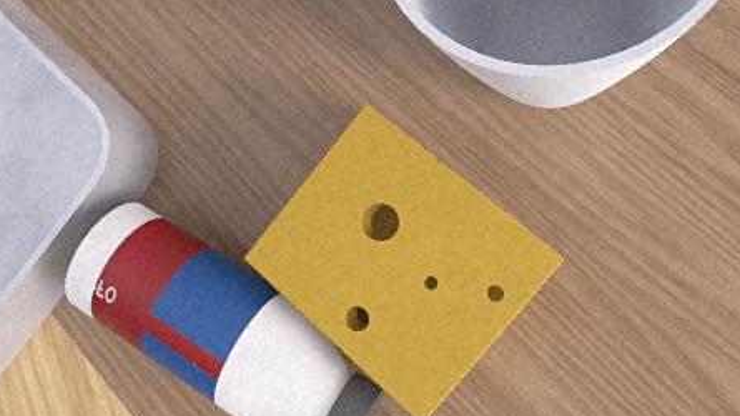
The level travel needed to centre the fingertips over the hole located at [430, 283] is 3.5 cm.
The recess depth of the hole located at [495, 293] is 0.4 cm.
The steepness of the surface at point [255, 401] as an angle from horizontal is 34°.
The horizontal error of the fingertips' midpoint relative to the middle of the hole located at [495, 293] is 2.1 cm.
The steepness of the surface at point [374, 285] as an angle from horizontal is 0°.
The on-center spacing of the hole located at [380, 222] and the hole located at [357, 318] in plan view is 3.7 cm.
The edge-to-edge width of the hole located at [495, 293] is 0.6 cm.
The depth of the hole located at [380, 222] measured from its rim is 1.5 cm.
